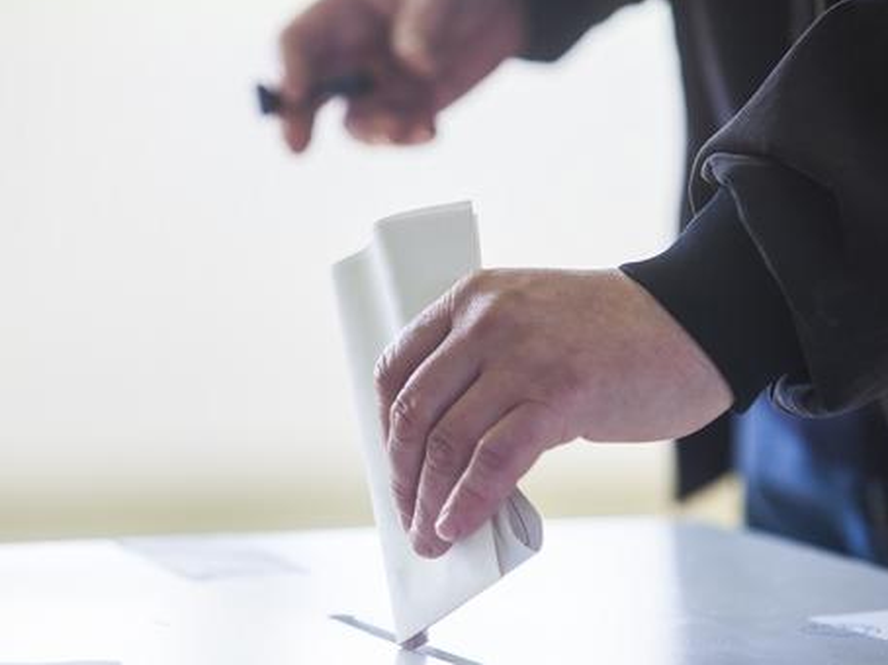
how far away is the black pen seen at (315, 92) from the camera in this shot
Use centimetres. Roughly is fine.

125

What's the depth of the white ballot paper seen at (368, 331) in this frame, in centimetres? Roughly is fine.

94

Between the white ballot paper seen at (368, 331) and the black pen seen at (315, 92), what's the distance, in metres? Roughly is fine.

0.34

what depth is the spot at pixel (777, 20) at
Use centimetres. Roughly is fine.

116

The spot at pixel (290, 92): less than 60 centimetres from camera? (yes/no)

No

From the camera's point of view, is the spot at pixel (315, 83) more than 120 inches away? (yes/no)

No

